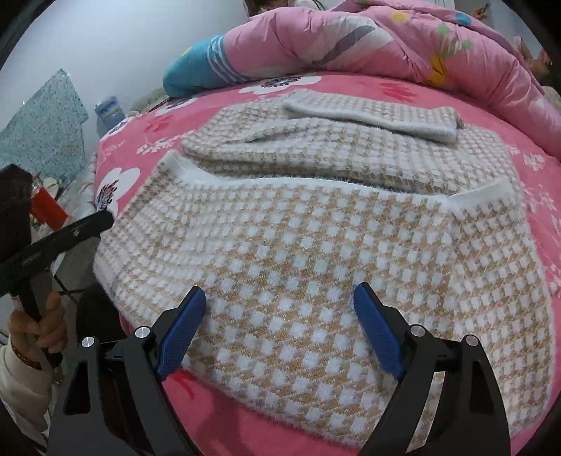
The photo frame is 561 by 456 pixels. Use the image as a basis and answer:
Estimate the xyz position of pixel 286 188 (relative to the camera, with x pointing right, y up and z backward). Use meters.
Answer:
(0.007, 0.033, -0.161)

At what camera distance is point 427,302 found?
10.2cm

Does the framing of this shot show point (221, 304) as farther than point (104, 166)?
No

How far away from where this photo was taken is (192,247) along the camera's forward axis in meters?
0.166

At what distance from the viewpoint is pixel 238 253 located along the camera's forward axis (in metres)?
0.134

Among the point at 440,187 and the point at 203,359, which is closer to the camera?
the point at 203,359

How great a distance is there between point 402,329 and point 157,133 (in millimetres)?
617

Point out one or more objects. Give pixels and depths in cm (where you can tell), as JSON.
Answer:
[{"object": "teal pillow", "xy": [196, 73], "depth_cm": 59.9}, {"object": "heaped pink quilt", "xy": [385, 42]}, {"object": "beige-and-white checked knit sweater", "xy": [298, 245], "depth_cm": 12.9}, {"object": "pink flowered bed cover", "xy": [536, 168]}, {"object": "teal patterned cloth", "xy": [38, 133]}]

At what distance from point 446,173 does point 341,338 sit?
15.0 cm

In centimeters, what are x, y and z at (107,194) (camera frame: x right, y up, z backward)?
(-32.9, 7.3, -31.7)

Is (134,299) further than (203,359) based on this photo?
Yes

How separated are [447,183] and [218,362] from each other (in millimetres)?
199

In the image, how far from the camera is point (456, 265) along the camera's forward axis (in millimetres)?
110

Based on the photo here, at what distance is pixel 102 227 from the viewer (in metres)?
0.146

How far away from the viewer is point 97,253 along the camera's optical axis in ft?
0.616

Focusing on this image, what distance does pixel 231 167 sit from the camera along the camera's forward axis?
0.734 feet

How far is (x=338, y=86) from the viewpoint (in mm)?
404

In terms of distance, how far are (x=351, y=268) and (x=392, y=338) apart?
0.178 feet
